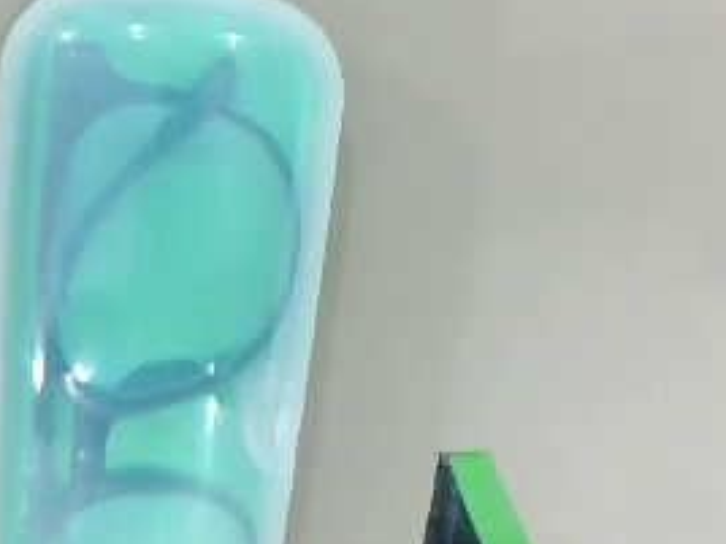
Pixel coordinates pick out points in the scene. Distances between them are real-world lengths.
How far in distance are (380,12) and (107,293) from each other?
7.5 cm

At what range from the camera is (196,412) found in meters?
0.18

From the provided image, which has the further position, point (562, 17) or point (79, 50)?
point (562, 17)

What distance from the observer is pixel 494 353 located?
0.21 m

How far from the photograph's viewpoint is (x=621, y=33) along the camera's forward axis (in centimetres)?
19.6

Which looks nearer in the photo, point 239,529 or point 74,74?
point 74,74

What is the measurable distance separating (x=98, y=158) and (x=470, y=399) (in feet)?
0.32

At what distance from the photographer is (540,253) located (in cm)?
20.6

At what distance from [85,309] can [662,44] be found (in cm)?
12.9

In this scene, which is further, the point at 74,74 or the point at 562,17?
the point at 562,17

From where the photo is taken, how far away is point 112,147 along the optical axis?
0.16 metres

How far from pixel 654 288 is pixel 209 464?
10.4cm

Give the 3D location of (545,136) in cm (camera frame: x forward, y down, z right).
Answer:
(19.9, -2.7, 3.8)

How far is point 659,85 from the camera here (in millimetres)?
201

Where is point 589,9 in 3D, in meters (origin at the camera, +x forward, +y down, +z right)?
(0.193, -0.053, 0.048)

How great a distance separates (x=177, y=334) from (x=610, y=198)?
96 mm

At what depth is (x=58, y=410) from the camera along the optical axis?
177 mm

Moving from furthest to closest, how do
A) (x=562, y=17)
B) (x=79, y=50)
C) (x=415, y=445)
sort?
(x=415, y=445)
(x=562, y=17)
(x=79, y=50)

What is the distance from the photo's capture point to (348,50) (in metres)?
0.19

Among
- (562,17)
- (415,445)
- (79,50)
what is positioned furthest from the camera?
(415,445)

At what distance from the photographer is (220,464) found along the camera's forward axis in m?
0.19

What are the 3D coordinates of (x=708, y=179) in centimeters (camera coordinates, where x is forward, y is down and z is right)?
(21.0, -1.9, 7.8)

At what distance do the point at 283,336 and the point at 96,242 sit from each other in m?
0.04
